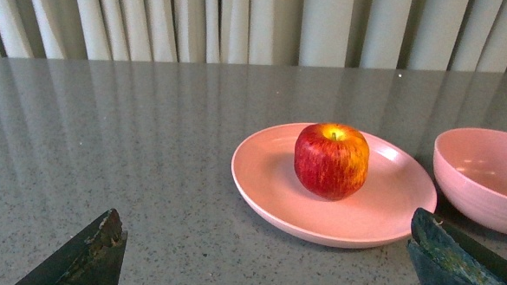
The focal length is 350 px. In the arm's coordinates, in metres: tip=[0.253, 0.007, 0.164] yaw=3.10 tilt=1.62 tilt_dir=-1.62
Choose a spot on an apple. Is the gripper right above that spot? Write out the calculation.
Apple: at (330, 159)
Spot straight below the gripper: below the picture
Offset right in the picture ~ 0.084 m
Offset up in the picture ~ 0.182 m
Picture right, in the arm's axes = (cos(yaw), sin(yaw)) = (cos(3.10), sin(3.10)) = (-0.999, 0.042)
Picture up, in the arm's axes = (-sin(yaw), cos(yaw)) = (-0.042, -0.999)
Move = offset right * picture right + offset up * picture up = 0.084 * (-0.999, 0.042) + 0.182 * (-0.042, -0.999) = (-0.092, -0.178) m
Target = tip + move = (0.253, 0.007) + (-0.092, -0.178) = (0.161, -0.171) m
Distance to move = sqrt((-0.092)**2 + (-0.178)**2) = 0.200 m
Lined up (within 0.02 m)? 0.200 >= 0.02, so no
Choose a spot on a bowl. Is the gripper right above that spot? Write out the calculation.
Bowl: at (469, 155)
Spot straight below the gripper: below the picture
Offset right in the picture ~ 0.255 m
Offset up in the picture ~ 0.239 m
Picture right, in the arm's axes = (cos(yaw), sin(yaw)) = (cos(3.10), sin(3.10)) = (-0.999, 0.042)
Picture up, in the arm's axes = (-sin(yaw), cos(yaw)) = (-0.042, -0.999)
Move = offset right * picture right + offset up * picture up = 0.255 * (-0.999, 0.042) + 0.239 * (-0.042, -0.999) = (-0.265, -0.228) m
Target = tip + move = (0.253, 0.007) + (-0.265, -0.228) = (-0.012, -0.221) m
Distance to move = sqrt((-0.265)**2 + (-0.228)**2) = 0.350 m
Lined up (within 0.02 m)? 0.350 >= 0.02, so no
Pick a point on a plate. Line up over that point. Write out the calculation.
Plate: at (373, 217)
Spot straight below the gripper: below the picture
Offset right in the picture ~ 0.128 m
Offset up in the picture ~ 0.166 m
Picture right, in the arm's axes = (cos(yaw), sin(yaw)) = (cos(3.10), sin(3.10)) = (-0.999, 0.042)
Picture up, in the arm's axes = (-sin(yaw), cos(yaw)) = (-0.042, -0.999)
Move = offset right * picture right + offset up * picture up = 0.128 * (-0.999, 0.042) + 0.166 * (-0.042, -0.999) = (-0.135, -0.160) m
Target = tip + move = (0.253, 0.007) + (-0.135, -0.160) = (0.118, -0.153) m
Distance to move = sqrt((-0.135)**2 + (-0.160)**2) = 0.209 m
Already lined up (within 0.02 m)? 0.209 >= 0.02, so no
